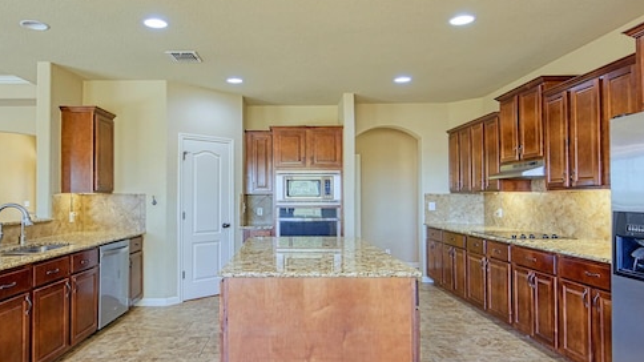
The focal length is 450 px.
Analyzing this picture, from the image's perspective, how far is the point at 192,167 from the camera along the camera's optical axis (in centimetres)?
538

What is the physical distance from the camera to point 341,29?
11.9 ft

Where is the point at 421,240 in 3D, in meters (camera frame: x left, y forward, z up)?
(-1.42, 6.67, -0.86)

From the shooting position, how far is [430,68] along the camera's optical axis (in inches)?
190

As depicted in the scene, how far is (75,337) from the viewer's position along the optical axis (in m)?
3.42

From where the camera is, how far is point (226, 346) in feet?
7.70

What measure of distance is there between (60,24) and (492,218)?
535 cm

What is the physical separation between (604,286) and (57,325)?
3708 mm

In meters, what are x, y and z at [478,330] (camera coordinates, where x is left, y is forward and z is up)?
(-1.44, 4.30, -1.39)

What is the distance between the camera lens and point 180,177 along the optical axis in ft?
17.2

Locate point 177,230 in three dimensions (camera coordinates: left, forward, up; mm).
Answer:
(1697, 5176, -586)

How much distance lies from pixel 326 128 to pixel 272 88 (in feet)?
3.09

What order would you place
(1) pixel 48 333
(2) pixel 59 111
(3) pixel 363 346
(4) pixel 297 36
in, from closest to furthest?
(3) pixel 363 346, (1) pixel 48 333, (4) pixel 297 36, (2) pixel 59 111

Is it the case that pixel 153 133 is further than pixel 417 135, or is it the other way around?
pixel 417 135

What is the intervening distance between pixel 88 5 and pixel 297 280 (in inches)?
93.5

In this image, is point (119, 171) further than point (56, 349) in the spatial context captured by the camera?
Yes

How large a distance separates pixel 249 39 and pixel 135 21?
92 centimetres

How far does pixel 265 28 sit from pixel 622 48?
9.24ft

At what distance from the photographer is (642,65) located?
2.66 meters

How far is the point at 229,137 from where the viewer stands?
5826 millimetres

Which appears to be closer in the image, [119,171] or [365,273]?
[365,273]

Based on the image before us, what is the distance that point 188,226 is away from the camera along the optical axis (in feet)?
17.4

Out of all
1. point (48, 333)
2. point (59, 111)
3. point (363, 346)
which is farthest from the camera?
point (59, 111)
